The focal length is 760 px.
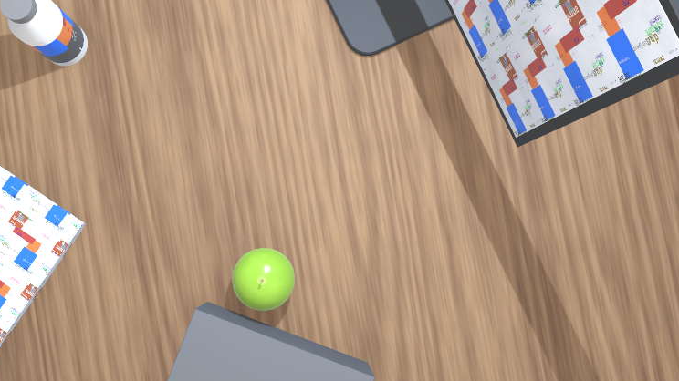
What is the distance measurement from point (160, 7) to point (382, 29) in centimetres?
25.3

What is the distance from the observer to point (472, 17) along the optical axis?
67.3cm

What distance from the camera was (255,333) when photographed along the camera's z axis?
0.741 metres

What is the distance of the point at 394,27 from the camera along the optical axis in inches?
33.58

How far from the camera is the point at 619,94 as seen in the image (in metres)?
0.480

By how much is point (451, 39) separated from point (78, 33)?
0.413 metres

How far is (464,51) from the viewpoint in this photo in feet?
2.837

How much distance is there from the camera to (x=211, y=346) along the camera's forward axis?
739 mm

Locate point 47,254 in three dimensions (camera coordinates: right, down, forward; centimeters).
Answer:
(-31.6, 7.0, 81.7)

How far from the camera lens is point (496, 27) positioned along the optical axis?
62.9 centimetres

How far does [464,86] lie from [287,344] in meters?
0.352

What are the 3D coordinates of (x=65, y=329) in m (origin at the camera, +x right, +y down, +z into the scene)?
(-0.300, 0.152, 0.826)

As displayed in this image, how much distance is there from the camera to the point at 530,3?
54.3 cm

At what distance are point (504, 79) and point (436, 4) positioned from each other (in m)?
0.224

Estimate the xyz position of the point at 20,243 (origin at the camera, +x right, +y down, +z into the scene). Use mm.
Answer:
(-346, 58, 816)

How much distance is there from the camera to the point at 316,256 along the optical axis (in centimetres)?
84.2
